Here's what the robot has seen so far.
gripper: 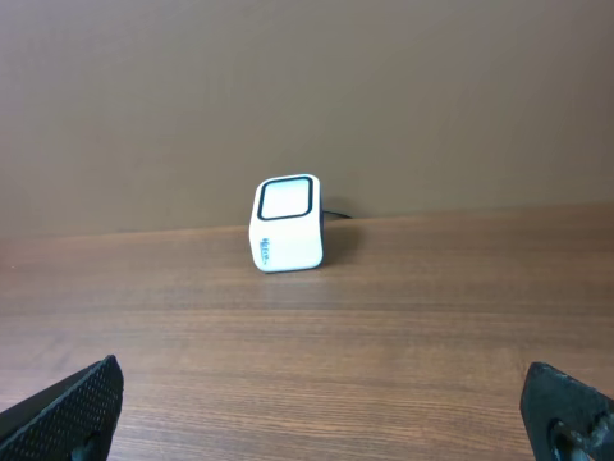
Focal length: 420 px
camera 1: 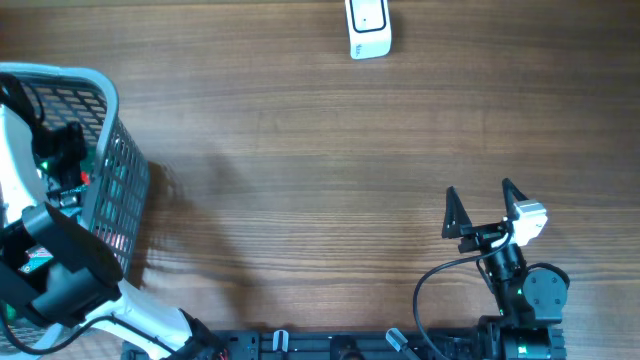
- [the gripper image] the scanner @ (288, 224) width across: 9.2 cm.
